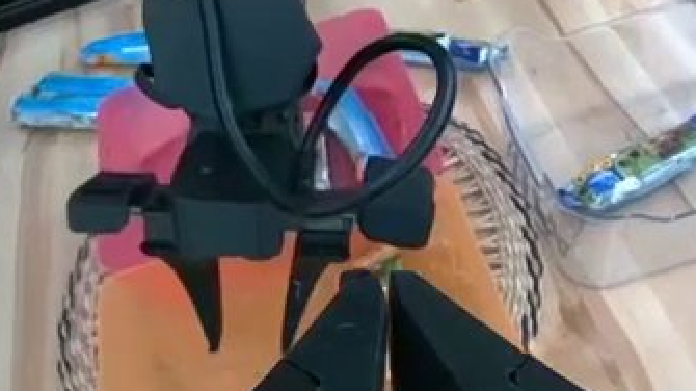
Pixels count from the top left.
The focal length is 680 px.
Operator: Of point x=672, y=381 and point x=30, y=129, which one is farther from the camera?
Robot: Point x=30, y=129
Operator: Report the depth value at point x=57, y=283. (Unit: millimetres)
Robot: About 559 millimeters
Operator: Roughly how far is point x=57, y=283 from point x=609, y=84 in the actual scene in millimetres?
Robot: About 488 millimeters
Operator: What's the depth of point x=148, y=132 in this frame in millimetres?
Robot: About 608 millimeters
Operator: Report the point-to-point distance between point x=512, y=19 and point x=30, y=129. (Unit: millimetres)
Robot: About 487 millimeters
Operator: I'd like the distance from the camera to point x=609, y=84. (Unit: millimetres)
Robot: About 564 millimeters
Operator: Could you tell me how far apart point x=672, y=381 and point x=7, y=177 really are in millimetres?
Robot: About 590 millimeters
Operator: Does point x=512, y=19 sit beyond the 400 millimeters mark from the camera? Answer yes or no.
Robot: Yes
